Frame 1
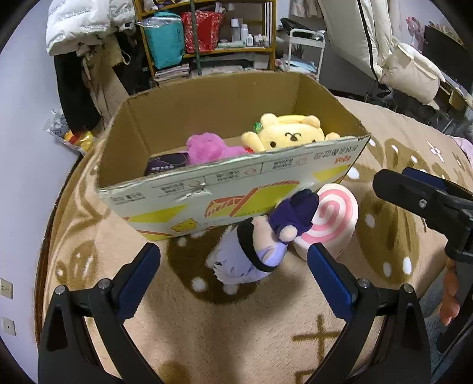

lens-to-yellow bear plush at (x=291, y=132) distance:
7.3 inches
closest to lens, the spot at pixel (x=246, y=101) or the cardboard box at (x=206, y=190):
the cardboard box at (x=206, y=190)
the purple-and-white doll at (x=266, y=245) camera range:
5.5 inches
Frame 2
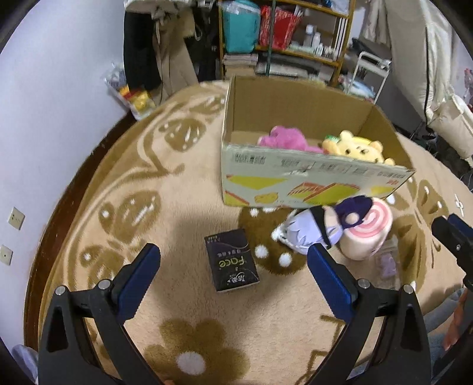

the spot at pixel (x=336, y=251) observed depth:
8.2 inches
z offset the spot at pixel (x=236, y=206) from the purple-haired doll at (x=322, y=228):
2.8 inches
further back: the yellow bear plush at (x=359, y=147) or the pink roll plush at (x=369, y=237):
the yellow bear plush
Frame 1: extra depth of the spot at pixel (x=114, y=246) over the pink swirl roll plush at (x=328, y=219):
1.7 inches
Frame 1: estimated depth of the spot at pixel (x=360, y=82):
41.7 inches
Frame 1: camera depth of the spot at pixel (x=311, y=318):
5.8 inches
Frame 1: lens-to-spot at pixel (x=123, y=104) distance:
6.5 inches
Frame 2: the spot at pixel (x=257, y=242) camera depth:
8.5 inches
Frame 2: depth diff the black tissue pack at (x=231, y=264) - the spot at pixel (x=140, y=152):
-5.2 inches
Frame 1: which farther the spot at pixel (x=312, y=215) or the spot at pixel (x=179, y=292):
the spot at pixel (x=179, y=292)
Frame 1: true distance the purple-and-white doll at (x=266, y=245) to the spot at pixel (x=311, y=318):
4.3 inches
